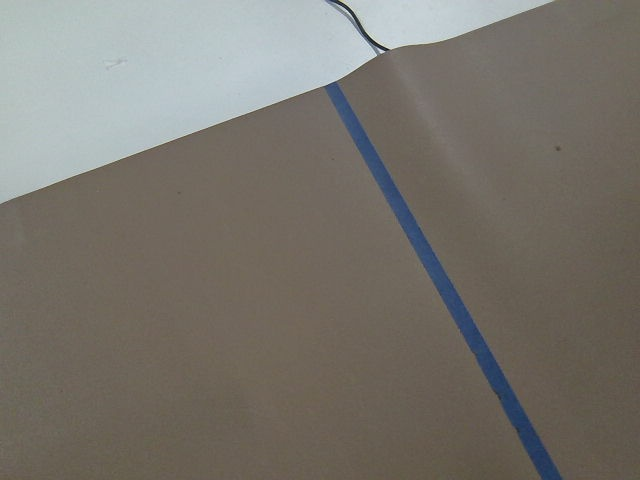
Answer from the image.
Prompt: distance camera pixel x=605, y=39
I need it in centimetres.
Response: 35.6

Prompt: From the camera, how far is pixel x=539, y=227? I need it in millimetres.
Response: 301

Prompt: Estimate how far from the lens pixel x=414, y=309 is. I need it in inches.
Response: 11.1

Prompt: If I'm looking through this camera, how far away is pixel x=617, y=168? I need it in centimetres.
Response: 31.5

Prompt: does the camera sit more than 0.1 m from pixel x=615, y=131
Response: yep

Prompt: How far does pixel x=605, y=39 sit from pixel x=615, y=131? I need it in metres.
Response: 0.085

